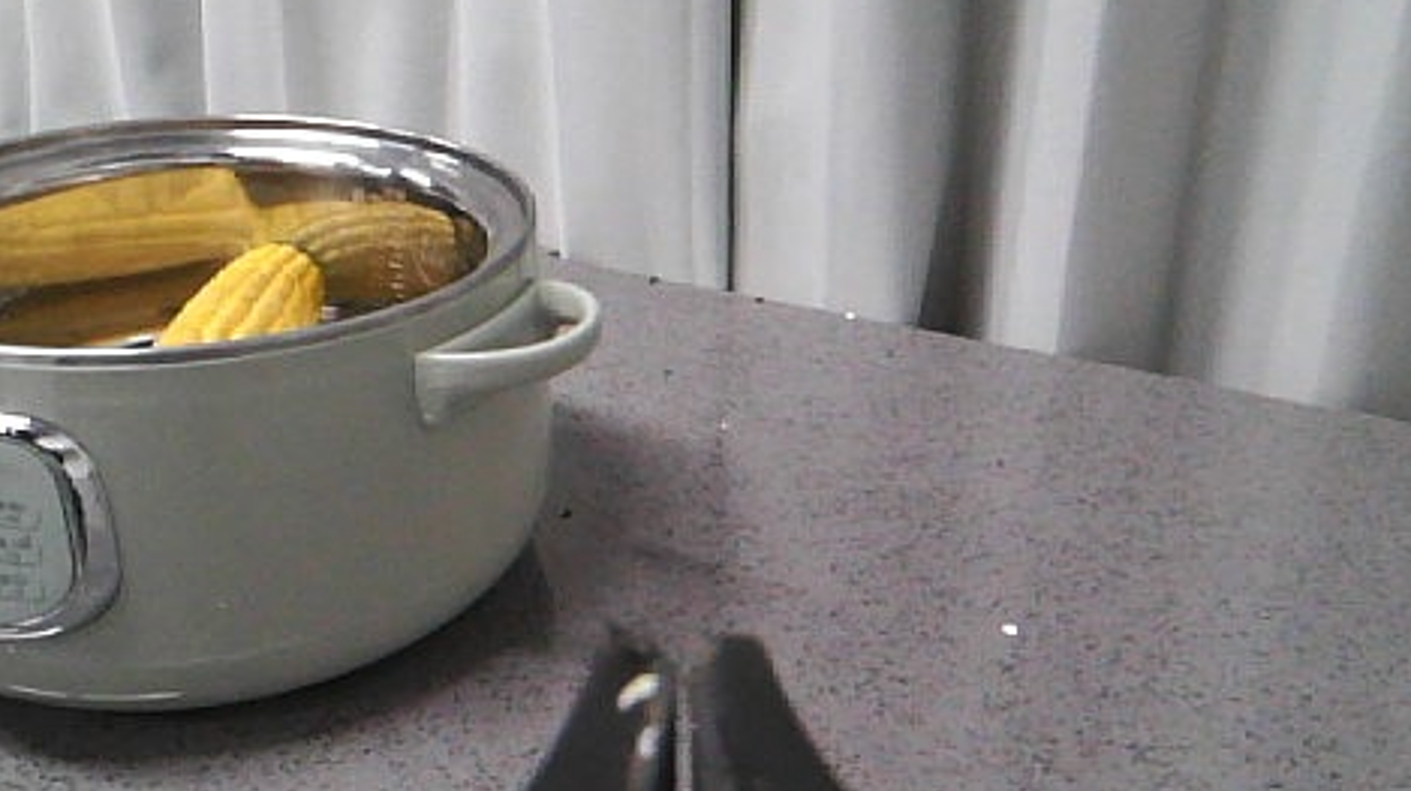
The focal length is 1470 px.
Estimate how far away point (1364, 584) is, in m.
0.559
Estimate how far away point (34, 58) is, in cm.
101.8
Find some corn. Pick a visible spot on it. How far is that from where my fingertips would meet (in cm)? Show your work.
Where the fingertips would meet: at (688, 738), depth: about 11.7 cm
Corn: at (163, 218), depth: about 60.8 cm
Forward = object depth - fingertip depth = 60.8 - 11.7 = 49.1 cm
Right of the fingertips: about -21.3 cm
Down from the fingertips: about -8.1 cm
Total distance = sqrt(forward^2 + right^2 + down^2) = sqrt(49.1^2 + (-21.3)^2 + (-8.1)^2) = 54.1 cm
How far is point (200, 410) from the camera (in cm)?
41.4
